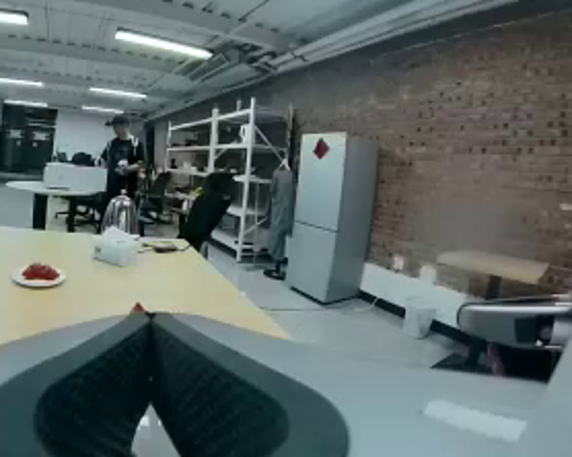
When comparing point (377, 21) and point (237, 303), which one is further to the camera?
point (377, 21)

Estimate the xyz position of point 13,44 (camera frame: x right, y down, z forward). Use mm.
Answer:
(-3606, -2578, 2649)

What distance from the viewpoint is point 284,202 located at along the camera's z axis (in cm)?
335.3

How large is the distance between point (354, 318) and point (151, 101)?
456.3cm

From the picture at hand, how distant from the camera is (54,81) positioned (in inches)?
143.77

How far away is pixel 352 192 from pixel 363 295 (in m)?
1.067

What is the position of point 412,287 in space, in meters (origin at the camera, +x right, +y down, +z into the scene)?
(1.144, 0.530, 3.013)

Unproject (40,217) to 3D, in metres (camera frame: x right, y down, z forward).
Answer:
(-2.336, -0.021, 2.385)

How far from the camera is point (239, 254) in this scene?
3786 millimetres

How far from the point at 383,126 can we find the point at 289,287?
1807 millimetres

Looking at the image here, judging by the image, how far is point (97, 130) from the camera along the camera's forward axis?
4.731 meters

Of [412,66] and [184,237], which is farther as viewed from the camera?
[412,66]

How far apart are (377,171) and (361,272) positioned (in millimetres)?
967

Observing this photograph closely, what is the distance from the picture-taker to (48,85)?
359.8 cm

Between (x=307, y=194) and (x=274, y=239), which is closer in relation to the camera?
(x=307, y=194)

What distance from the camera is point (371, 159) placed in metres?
3.041

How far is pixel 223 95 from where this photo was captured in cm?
492.5

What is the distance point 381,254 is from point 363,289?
15.47 inches

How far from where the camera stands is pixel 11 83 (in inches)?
128.53

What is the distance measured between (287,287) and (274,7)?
289.7cm

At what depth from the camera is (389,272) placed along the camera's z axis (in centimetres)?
314.8

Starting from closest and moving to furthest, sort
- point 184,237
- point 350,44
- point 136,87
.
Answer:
point 184,237, point 350,44, point 136,87

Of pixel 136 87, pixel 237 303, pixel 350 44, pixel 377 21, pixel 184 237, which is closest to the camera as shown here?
pixel 237 303
